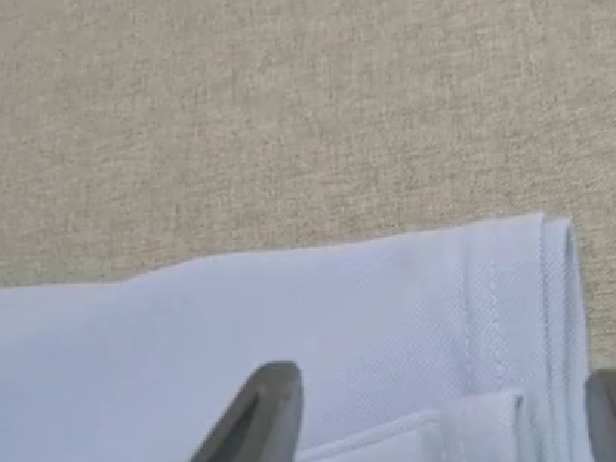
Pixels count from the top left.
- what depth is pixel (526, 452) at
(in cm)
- Around 13.9cm.
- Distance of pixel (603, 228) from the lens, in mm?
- Around 169mm.
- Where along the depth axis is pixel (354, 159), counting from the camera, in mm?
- Around 206mm.
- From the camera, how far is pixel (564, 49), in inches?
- Around 7.8in.
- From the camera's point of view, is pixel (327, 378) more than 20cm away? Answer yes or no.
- No.
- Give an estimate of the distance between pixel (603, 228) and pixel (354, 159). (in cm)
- Around 7.0cm.
